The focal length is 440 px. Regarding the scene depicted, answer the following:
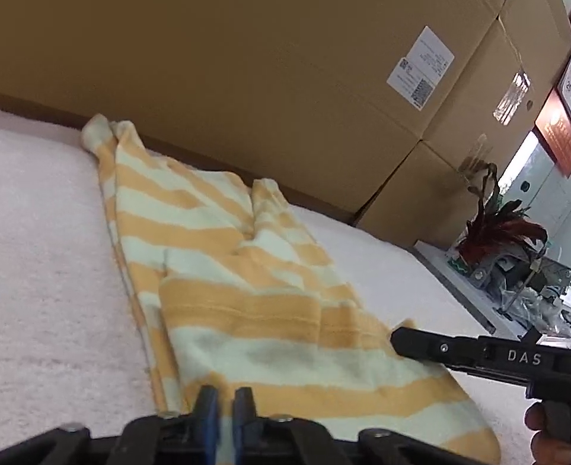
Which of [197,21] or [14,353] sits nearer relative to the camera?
[14,353]

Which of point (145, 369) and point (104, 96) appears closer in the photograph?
point (145, 369)

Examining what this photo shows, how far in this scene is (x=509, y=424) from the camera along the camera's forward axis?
331mm

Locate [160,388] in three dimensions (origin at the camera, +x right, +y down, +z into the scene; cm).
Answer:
(-5.0, 6.2, 16.7)

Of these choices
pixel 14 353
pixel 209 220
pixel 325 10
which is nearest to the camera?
pixel 14 353

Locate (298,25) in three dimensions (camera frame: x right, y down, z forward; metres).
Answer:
(0.017, -0.204, 0.403)

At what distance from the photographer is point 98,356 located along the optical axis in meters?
0.168

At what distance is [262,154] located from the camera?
48.7 centimetres

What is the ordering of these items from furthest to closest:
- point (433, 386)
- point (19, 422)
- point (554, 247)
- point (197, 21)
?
1. point (554, 247)
2. point (197, 21)
3. point (433, 386)
4. point (19, 422)

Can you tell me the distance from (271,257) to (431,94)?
38.0cm

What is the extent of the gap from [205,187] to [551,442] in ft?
1.115

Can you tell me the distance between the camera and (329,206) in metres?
0.589

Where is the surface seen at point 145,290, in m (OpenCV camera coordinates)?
(-0.068, 0.028, 0.207)

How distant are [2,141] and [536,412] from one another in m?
0.428

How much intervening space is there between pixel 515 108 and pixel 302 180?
1.415 ft

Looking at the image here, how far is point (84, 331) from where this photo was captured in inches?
6.96

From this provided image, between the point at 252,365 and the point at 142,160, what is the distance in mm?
205

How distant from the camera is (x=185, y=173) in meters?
0.386

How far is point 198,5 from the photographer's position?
1.145 ft

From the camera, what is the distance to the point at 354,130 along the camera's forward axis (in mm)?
520

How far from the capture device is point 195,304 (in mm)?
194

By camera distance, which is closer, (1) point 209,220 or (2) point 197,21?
(1) point 209,220

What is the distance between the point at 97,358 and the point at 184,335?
1.51 inches
